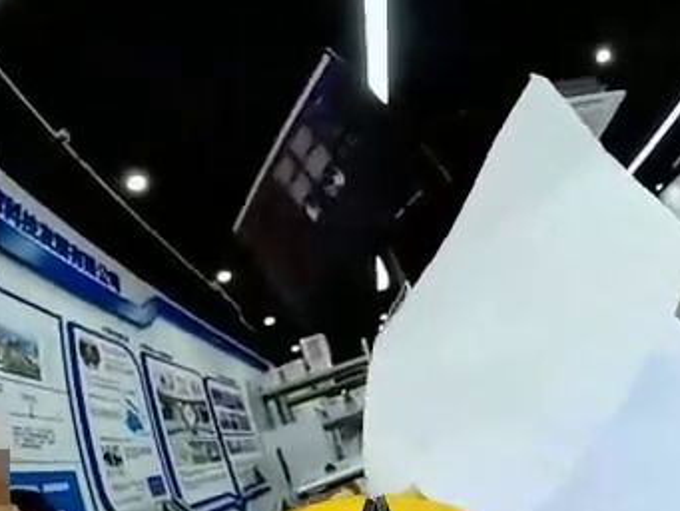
1. what is distance of the point at x=30, y=198 to the camera
Roughly is fine. Tell me briefly.
Somewhere near 1.9 m.
2. Assess if the point at x=441, y=30 is at a larger distance from the camera than the point at x=46, y=430. Answer yes or no.
yes
3. Determine whether the point at x=351, y=194 or the point at x=349, y=24 is closer to the camera. Tell me briefly.
The nearer one is the point at x=351, y=194.
4. From the camera's point of view, is the point at x=367, y=144 more than 1 m away? Answer yes or no.
no
